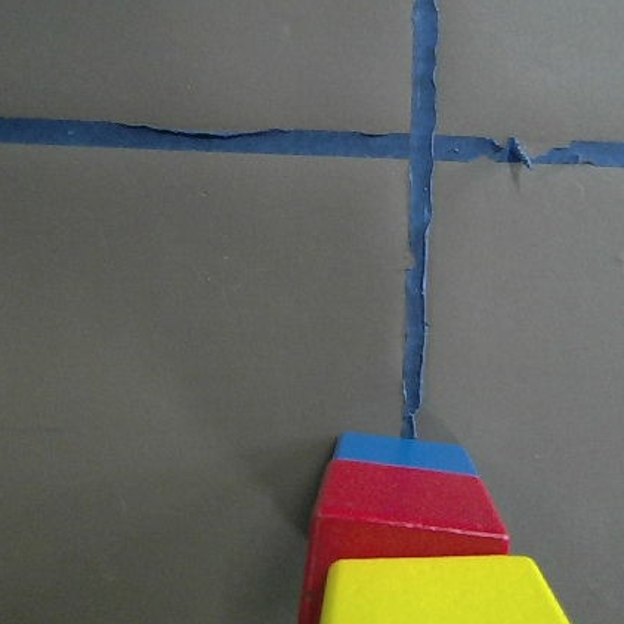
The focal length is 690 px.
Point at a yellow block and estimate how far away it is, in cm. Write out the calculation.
Location: (361, 584)
Edges: (324, 596), (553, 596)
Span in the image = 553 - 324 = 229 px
Real span: about 5.6 cm
Depth = focal length * real span / span in the image = 690 * 5.6 / 229 = 16.9 cm
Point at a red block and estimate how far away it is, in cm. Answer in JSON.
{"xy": [377, 510], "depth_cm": 19.4}
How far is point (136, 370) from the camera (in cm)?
26.4
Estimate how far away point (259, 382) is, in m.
0.27
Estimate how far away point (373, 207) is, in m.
0.27
